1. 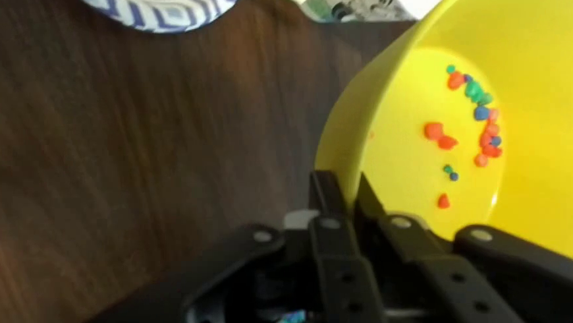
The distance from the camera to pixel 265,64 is 373 millimetres.
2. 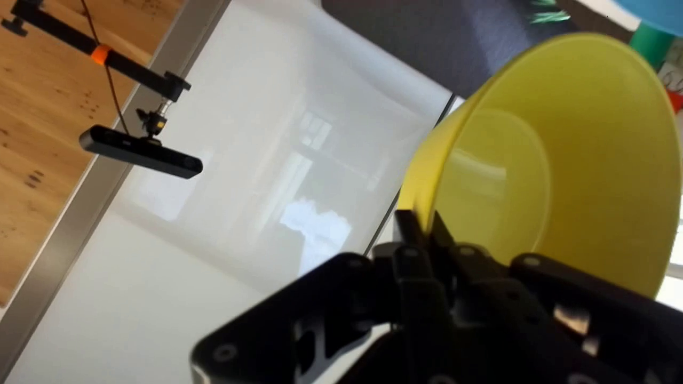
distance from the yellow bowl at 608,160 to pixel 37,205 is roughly 2017 millimetres
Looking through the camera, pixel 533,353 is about 76 millimetres away.
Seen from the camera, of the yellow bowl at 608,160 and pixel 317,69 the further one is pixel 317,69.
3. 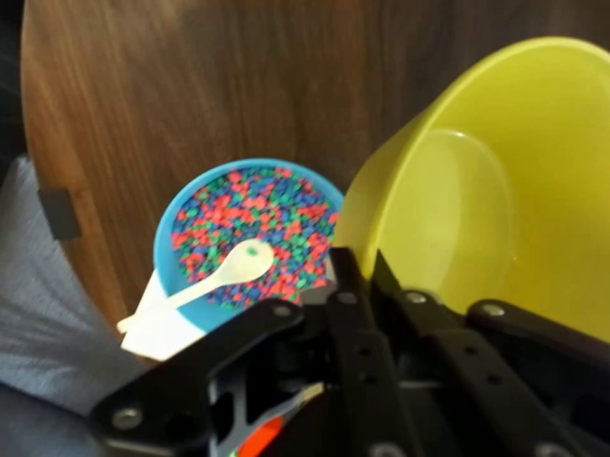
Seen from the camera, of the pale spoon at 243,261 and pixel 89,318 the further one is pixel 89,318.
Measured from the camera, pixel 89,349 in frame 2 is 1630 millimetres away.
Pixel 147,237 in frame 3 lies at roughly 444 millimetres from the camera.
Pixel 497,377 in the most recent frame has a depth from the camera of 92 millimetres.
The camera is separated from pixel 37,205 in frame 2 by 1639 millimetres.
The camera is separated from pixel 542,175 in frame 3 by 244 millimetres.
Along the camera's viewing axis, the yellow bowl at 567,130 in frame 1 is 241 millimetres out.
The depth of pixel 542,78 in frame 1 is 233 millimetres.
